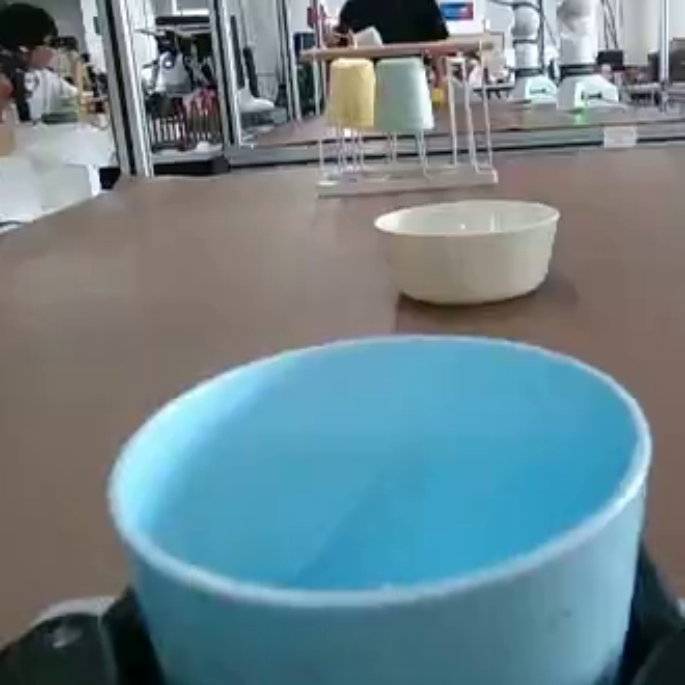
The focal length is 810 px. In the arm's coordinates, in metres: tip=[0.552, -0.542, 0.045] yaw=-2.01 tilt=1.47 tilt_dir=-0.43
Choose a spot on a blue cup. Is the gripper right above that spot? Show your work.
Blue cup: pixel (389, 546)
Where the gripper would land: (417, 538)
Error right in the picture ≈ -0.006 m
Error up in the picture ≈ -0.001 m
Picture right, in the arm's axes = (cos(yaw), sin(yaw)) = (cos(-2.01), sin(-2.01)) = (-0.425, -0.905)
Picture up, in the arm's axes = (-sin(yaw), cos(yaw)) = (0.905, -0.425)
Move = error right × picture right + error up × picture up = -0.006 × (-0.425, -0.905) + (-0.001) × (0.905, -0.425) = (0.002, 0.006) m
New position = tip + move = (0.552, -0.542) + (0.002, 0.006) = (0.554, -0.536) m
Distance to move = √(0.002² + 0.006²) = 0.006 m
Lined up (within 0.02 m)? 0.006 < 0.02, so yes
